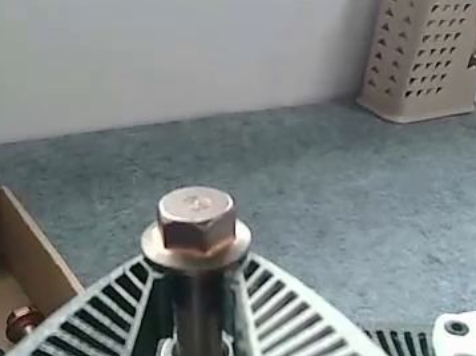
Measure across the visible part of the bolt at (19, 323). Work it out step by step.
Physical span ≈ 2.2 cm
Edge pixels: (6, 337), (35, 308)
Span in pixels = √((35 - 6)² + (337 - 308)²) = 41 px
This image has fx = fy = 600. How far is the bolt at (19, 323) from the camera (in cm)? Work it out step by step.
Distance from the camera = focal length × physical span / span in pixels = 600 × 2.2 / 41 = 32.2 cm
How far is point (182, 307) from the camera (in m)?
0.114
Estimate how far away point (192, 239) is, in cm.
11.0
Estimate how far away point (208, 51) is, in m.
0.552
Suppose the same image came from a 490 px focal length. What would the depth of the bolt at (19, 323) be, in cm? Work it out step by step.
Distance from the camera = focal length × physical span / span in pixels = 490 × 2.2 / 41 = 26.3 cm
